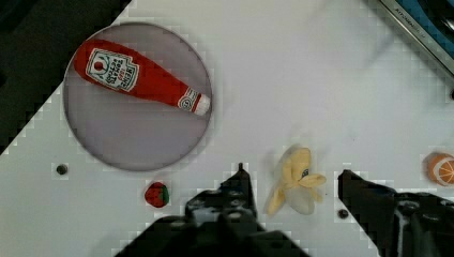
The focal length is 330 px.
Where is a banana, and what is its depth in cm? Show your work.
Location: (294, 179)
Edge pixels: (280, 178), (316, 192)
Apparent span = √((316 - 280)² + (192 - 178)²) = 39 px
Physical span ≈ 6.7 cm
Depth = focal length · physical span / apparent span = 330 · 6.7 / 39 = 56.7 cm
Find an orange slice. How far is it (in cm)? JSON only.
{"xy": [441, 169], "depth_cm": 56.3}
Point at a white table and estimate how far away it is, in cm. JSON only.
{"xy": [299, 80], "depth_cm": 56.8}
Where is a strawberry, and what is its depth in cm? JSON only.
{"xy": [157, 194], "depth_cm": 54.3}
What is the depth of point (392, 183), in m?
0.574
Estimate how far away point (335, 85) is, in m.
0.571
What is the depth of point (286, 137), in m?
0.567
